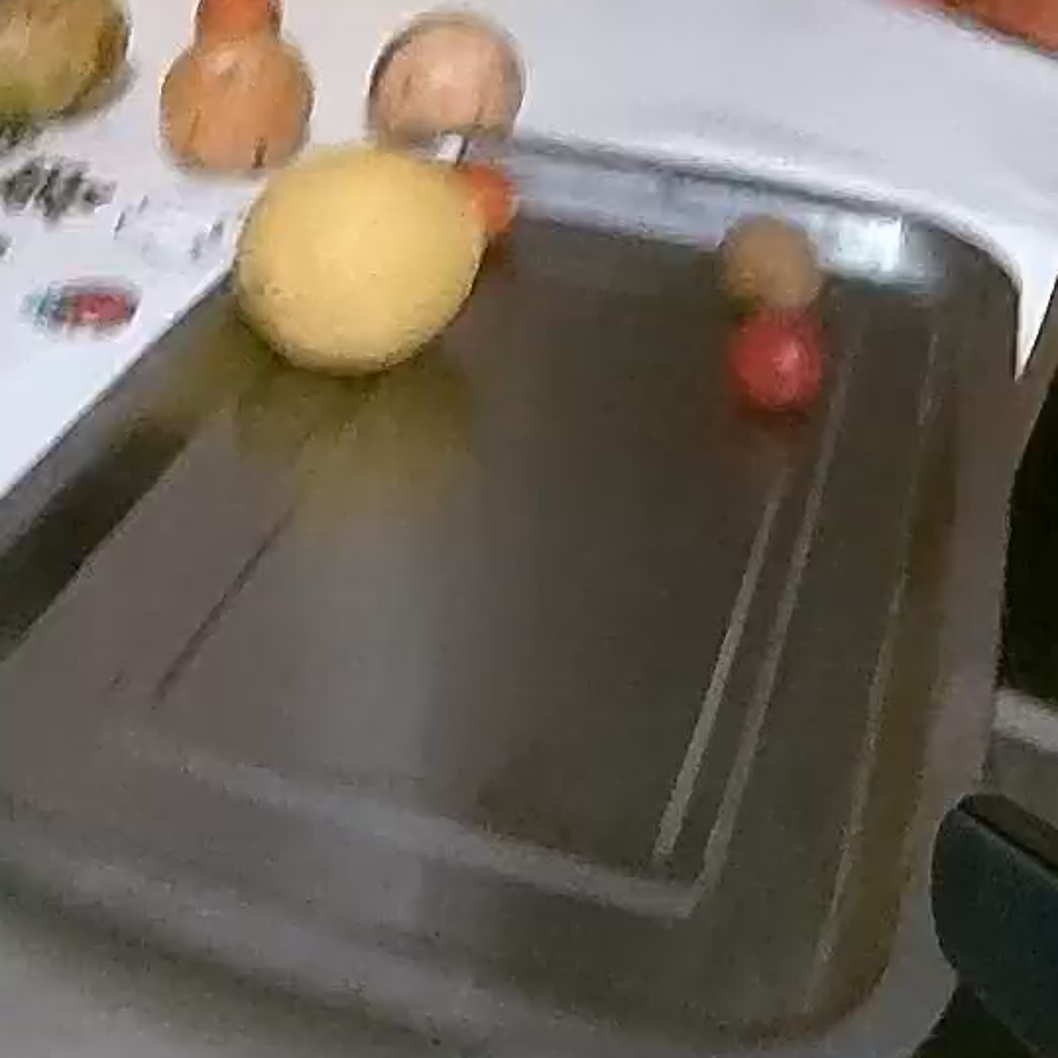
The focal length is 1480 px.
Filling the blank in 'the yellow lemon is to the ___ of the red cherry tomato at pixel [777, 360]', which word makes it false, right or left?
right
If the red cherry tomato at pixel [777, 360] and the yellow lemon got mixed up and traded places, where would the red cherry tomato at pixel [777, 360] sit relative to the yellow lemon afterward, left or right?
left
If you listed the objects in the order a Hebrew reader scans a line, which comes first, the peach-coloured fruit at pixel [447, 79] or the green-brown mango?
the peach-coloured fruit
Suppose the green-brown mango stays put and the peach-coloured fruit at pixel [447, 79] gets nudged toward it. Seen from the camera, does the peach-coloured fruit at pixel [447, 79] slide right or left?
left
